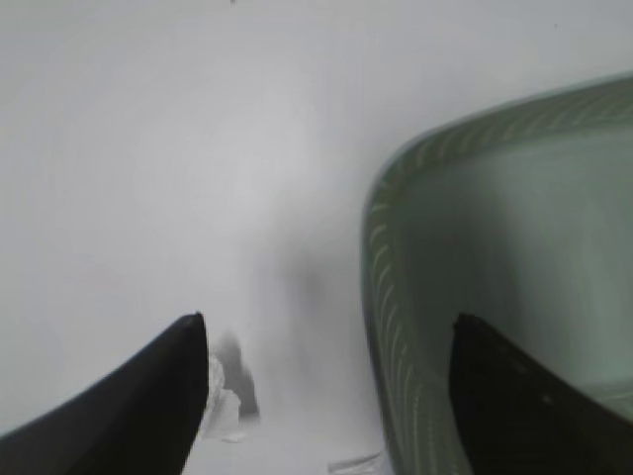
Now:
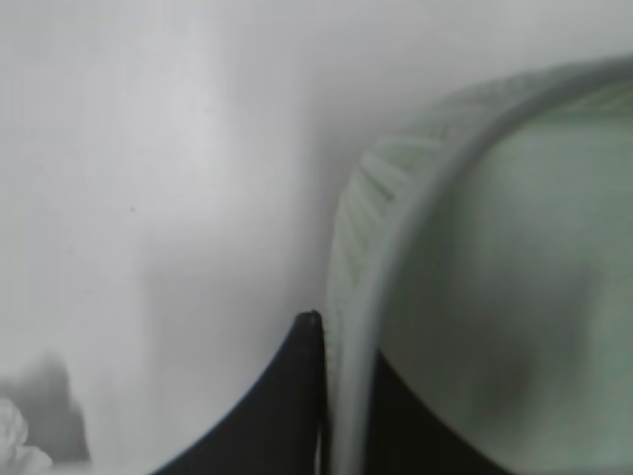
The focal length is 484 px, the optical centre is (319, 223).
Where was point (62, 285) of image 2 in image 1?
[234, 285]
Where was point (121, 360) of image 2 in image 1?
[274, 334]
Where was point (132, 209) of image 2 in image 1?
[273, 229]
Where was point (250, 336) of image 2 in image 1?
[358, 307]
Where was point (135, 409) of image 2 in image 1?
[287, 369]
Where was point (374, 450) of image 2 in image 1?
on the gripper
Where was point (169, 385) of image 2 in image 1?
[308, 349]
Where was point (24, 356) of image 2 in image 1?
[212, 338]
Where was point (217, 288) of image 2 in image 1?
[331, 276]
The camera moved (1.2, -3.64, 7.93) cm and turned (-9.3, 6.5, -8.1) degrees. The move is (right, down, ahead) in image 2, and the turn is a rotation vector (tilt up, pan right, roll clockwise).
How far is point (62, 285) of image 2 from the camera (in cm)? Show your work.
Same point in image 1: (234, 285)
Lens distortion: small
Corrected for the turn = (234, 285) rotated by (9.3, -6.5, 8.1) degrees = (174, 190)
Shift in x = 174 − 62 = 112 px
Pixels from centre = 174 − 319 = -145 px
Depth = (focal length × move right − pixels from centre × move ahead) / shift = (484 × 1.2 − (-145) × 7.93) / 112 = (580.8 − (-1149.85)) / 112 = 1730.65 / 112 = 15.5 cm
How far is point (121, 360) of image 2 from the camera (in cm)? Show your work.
Same point in image 1: (274, 334)
Lens distortion: small
Corrected for the turn = (274, 334) rotated by (9.3, -6.5, 8.1) degrees = (210, 244)
Shift in y = 244 − 360 = -116 px
Pixels from centre = 244 − 223 = 21 px
Depth = (focal length × move down − pixels from centre × move ahead) / shift = (484 × (-3.64) − 21 × 7.93) / (-116) = (-1761.76 − 166.53) / (-116) = -1928.29 / (-116) = 16.6 cm
